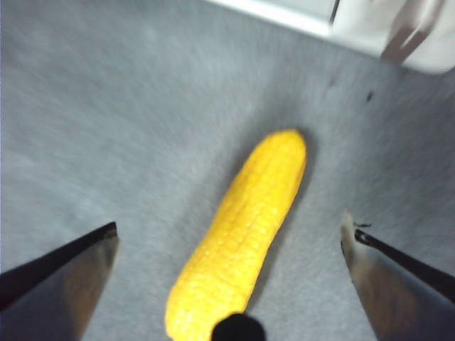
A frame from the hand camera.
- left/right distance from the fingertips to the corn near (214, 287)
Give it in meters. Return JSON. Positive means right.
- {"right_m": -0.009}
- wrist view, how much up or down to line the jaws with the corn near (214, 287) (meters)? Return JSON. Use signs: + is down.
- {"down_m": 0.042}
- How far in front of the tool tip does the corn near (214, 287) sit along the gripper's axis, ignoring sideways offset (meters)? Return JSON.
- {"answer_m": 0.014}
